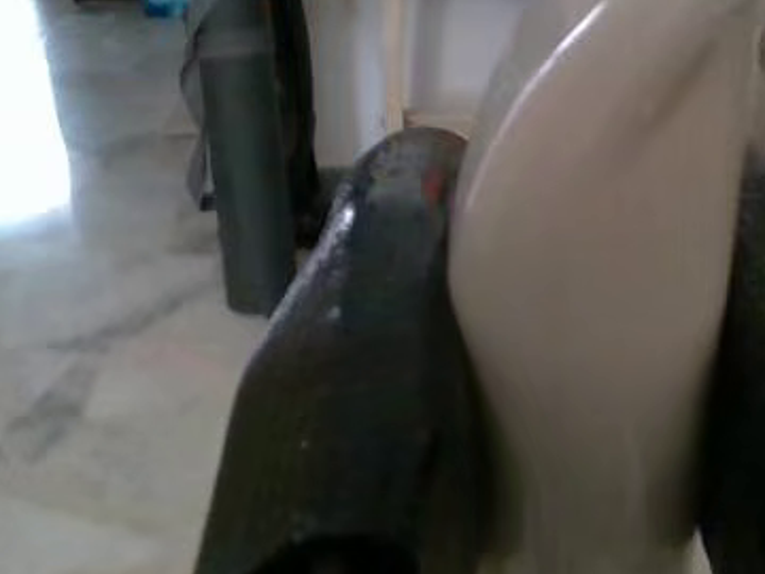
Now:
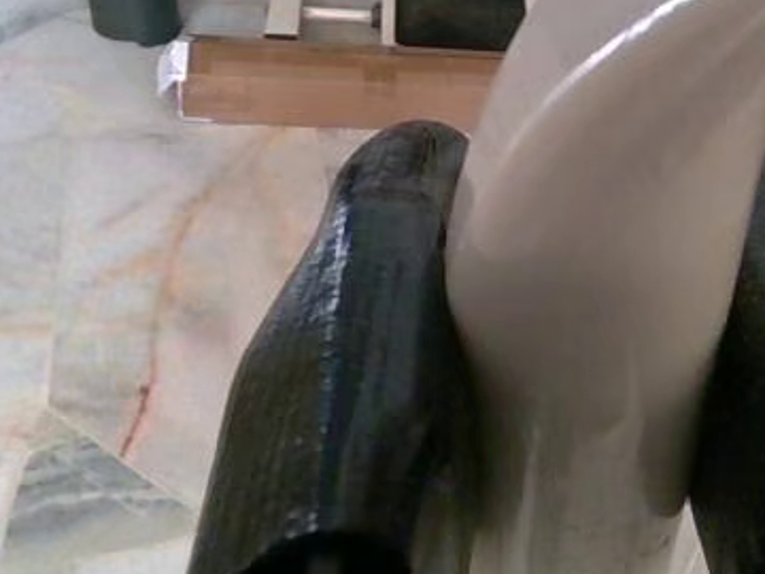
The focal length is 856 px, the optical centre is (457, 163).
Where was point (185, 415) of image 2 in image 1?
out of view
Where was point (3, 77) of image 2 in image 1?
[155, 353]
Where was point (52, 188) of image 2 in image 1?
[199, 450]
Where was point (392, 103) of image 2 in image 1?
hidden
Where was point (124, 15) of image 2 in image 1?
[255, 294]
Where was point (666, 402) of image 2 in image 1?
on the gripper
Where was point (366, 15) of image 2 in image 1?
hidden
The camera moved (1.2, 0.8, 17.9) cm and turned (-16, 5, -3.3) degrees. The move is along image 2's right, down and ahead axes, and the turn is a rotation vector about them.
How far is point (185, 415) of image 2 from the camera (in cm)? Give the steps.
Same point in image 1: out of view, so can't triangulate
Depth by eye: about 83.6 cm
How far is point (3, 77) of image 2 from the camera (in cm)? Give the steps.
Same point in image 1: (155, 353)
Lens distortion: small
Corrected for the turn = (155, 353) rotated by (16, -5, 3.3) degrees = (71, 93)
Parallax in x = 71 - 3 = 68 px
Pixels from centre = 71 - 457 = -386 px
Depth = (focal length * move right - pixels from centre * move ahead) / parallax = (856 * 1.2 - (-386) * 17.9) / 68 = (1027.2 - (-6909.4)) / 68 = 7936.6 / 68 = 116.7 cm
